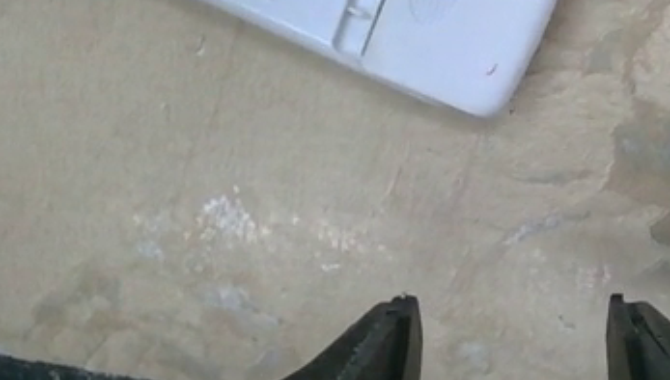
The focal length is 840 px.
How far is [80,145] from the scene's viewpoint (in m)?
0.245

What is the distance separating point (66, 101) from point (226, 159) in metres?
0.046

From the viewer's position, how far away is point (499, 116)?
0.206m

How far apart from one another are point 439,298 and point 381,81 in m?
0.059

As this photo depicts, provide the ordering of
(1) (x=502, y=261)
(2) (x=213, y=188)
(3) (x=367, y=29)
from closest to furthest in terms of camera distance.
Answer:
(3) (x=367, y=29) < (1) (x=502, y=261) < (2) (x=213, y=188)

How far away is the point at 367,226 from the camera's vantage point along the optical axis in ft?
0.736

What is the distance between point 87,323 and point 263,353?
52 millimetres

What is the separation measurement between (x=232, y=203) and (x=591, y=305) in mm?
99

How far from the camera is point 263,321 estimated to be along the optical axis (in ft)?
0.790

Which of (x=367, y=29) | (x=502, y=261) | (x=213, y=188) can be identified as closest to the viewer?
(x=367, y=29)

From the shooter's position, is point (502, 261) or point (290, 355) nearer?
point (502, 261)

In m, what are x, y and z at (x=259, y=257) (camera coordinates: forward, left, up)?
(0.236, 0.019, -0.018)

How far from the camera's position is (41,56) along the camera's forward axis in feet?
0.795

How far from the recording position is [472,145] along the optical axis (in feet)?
0.688

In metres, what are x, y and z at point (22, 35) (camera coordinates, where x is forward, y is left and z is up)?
(0.243, 0.080, 0.041)

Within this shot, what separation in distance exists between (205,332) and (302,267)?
36 mm

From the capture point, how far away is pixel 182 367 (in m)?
0.253

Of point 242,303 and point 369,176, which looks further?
point 242,303

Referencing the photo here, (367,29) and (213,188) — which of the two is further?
(213,188)

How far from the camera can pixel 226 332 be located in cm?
24.5

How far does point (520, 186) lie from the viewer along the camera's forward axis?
20.8 cm

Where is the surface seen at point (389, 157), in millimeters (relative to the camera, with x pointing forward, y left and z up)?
(218, -14, 8)
